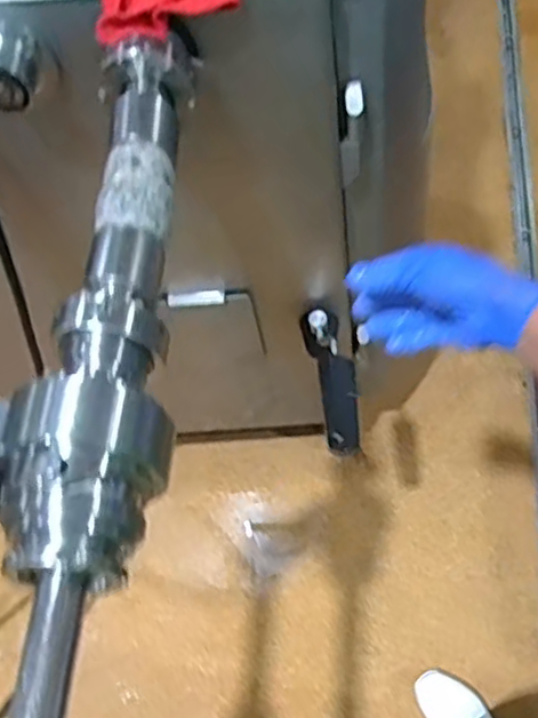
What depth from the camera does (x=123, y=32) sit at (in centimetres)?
78.1

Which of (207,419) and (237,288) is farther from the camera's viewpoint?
(207,419)

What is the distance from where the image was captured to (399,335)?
24.08 inches

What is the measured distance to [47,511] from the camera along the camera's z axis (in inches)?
21.38

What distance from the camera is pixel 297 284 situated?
46.52 inches

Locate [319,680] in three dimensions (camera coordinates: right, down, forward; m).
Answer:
(0.099, 0.669, 1.405)

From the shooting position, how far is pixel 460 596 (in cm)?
144.1

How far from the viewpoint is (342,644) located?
1436 mm

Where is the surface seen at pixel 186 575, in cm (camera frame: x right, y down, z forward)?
(-18.5, 48.2, 156.9)

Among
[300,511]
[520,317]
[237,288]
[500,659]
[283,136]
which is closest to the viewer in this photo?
[520,317]

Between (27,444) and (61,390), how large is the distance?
0.051 meters

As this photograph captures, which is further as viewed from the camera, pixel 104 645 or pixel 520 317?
pixel 104 645

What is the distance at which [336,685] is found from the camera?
1.396 m

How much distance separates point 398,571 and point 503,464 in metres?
0.368

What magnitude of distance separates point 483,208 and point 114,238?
61.16 inches

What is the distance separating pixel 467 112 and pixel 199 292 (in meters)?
1.437

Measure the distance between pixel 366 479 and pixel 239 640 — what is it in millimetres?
464

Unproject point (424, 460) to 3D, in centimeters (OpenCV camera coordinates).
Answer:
(36.7, 23.8, 164.8)

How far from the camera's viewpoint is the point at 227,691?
4.670 feet

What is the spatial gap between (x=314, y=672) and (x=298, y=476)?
455 millimetres

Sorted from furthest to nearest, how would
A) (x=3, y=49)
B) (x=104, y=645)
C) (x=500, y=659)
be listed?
1. (x=104, y=645)
2. (x=500, y=659)
3. (x=3, y=49)

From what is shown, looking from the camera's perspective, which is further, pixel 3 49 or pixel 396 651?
pixel 396 651

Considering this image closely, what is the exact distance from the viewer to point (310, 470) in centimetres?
166.6
